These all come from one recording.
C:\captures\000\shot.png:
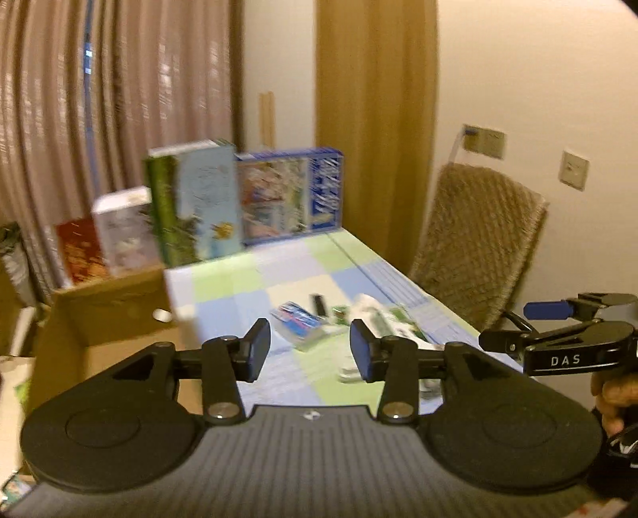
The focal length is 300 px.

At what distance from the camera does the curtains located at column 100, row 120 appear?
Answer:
Roughly 42.1 inches.
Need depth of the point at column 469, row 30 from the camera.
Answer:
Roughly 27.5 inches.
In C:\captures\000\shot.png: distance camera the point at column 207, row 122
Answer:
Roughly 55.2 inches.
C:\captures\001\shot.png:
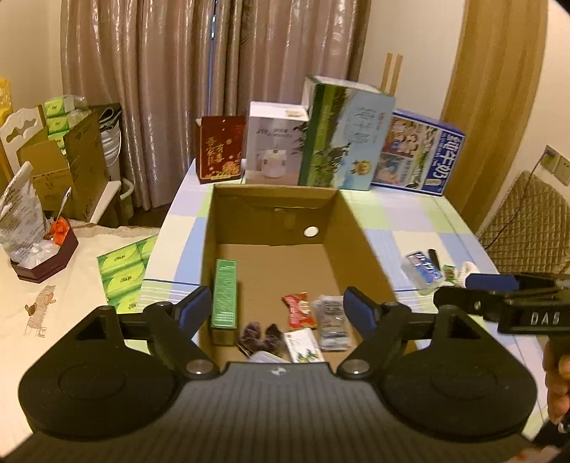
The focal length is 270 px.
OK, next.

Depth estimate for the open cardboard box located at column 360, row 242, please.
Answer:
Roughly 14.6 inches.
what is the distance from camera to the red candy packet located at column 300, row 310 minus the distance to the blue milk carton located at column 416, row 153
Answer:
Roughly -11.2 inches.
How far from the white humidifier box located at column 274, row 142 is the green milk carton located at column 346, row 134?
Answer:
Roughly 6.9 inches.
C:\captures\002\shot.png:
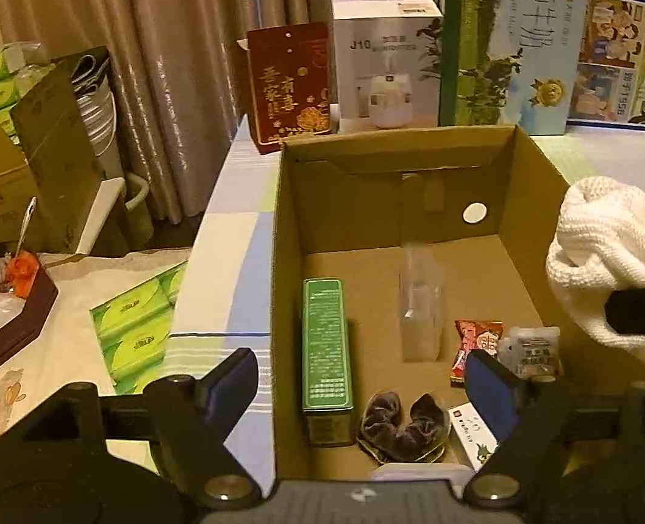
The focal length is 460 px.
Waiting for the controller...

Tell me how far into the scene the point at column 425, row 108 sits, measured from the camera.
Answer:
Roughly 22.8 inches.
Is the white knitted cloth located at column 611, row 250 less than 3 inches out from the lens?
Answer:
No.
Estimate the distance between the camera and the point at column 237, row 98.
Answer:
Roughly 60.4 inches.
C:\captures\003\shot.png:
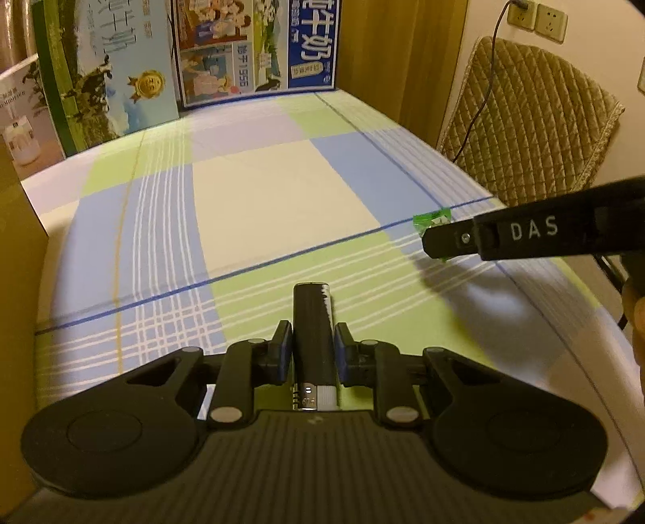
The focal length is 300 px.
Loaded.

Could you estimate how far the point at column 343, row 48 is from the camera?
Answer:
Roughly 21.4 inches.
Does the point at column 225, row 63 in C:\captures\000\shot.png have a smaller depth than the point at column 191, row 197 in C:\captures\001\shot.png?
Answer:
No.
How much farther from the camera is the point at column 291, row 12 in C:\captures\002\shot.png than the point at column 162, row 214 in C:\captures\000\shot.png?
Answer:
27.8 inches.
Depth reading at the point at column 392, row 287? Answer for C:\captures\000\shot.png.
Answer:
Roughly 24.3 inches.
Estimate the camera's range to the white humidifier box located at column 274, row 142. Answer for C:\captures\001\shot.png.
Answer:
Roughly 23.5 inches.
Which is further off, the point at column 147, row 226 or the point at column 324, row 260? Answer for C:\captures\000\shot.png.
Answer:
The point at column 324, row 260.
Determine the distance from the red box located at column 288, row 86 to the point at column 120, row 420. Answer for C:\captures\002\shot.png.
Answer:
Roughly 21.2 inches.
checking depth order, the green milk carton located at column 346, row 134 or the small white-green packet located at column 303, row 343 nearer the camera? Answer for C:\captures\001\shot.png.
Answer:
The small white-green packet.
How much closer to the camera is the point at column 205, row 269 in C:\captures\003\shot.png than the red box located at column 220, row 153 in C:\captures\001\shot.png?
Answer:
15.5 inches.
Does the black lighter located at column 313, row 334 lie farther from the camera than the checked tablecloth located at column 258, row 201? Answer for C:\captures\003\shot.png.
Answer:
No.
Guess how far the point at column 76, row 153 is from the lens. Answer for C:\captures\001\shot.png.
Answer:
Roughly 31.9 inches.
